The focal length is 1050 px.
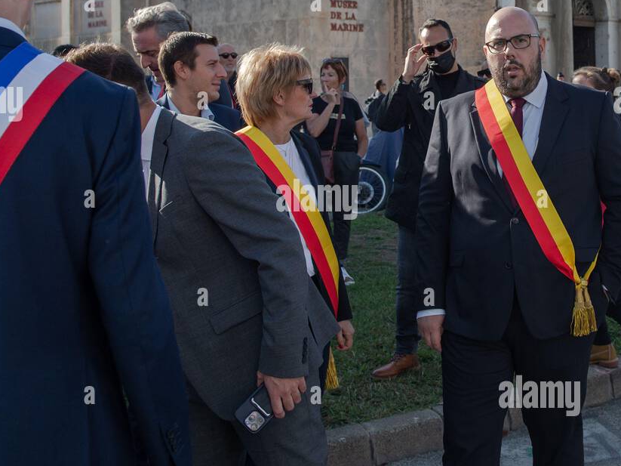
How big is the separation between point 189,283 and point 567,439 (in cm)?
158

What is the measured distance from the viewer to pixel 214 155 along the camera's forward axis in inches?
128

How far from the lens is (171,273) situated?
11.0 feet

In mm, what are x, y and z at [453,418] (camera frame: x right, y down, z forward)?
(536, 694, 3925)

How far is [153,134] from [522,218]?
4.67 ft

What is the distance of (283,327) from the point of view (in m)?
3.23

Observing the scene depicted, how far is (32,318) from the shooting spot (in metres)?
2.20

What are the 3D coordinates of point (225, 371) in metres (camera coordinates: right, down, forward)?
(-0.27, 0.44, 3.34)

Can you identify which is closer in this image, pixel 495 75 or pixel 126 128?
pixel 126 128

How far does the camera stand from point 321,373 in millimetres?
4046

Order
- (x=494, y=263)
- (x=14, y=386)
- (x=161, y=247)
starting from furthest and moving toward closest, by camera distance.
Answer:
1. (x=494, y=263)
2. (x=161, y=247)
3. (x=14, y=386)

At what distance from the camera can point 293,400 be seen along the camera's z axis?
10.7 ft

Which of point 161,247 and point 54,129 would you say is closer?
point 54,129

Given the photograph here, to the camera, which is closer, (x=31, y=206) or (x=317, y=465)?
(x=31, y=206)

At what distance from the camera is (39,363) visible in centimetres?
221

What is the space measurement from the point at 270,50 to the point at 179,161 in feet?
2.78

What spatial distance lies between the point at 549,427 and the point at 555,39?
26.5m

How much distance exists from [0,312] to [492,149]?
231cm

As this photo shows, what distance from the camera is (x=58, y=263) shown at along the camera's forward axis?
224 cm

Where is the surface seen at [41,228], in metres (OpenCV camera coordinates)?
(-0.57, -0.01, 2.21)

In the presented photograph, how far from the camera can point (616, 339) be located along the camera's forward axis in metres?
7.45

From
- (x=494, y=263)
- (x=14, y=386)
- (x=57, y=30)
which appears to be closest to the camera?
(x=14, y=386)

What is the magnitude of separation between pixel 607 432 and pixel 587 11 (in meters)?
27.9
